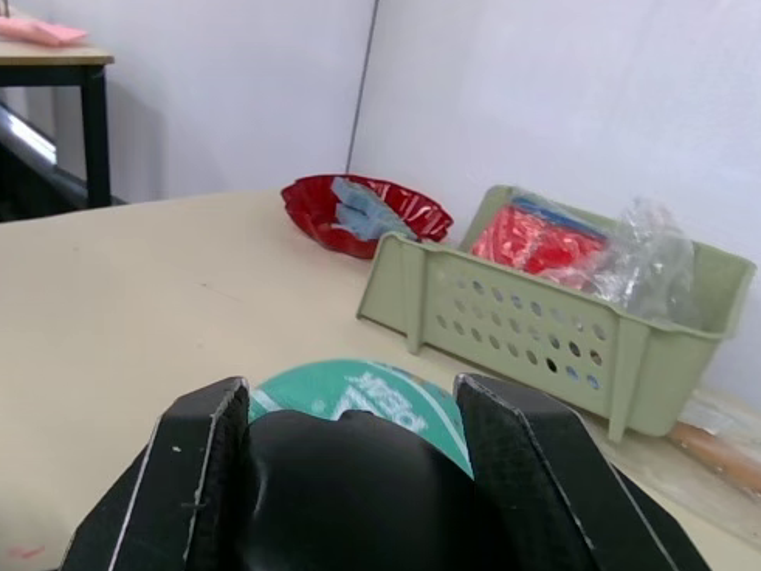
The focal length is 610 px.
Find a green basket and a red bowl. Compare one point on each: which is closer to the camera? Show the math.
Green basket: pixel (628, 370), depth ≈ 47.3 cm
Red bowl: pixel (312, 200), depth ≈ 83.4 cm
Comparison: 47.3 < 83.4
Closer: green basket
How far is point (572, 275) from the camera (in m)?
0.55
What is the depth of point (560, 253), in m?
0.62
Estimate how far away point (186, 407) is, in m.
0.08
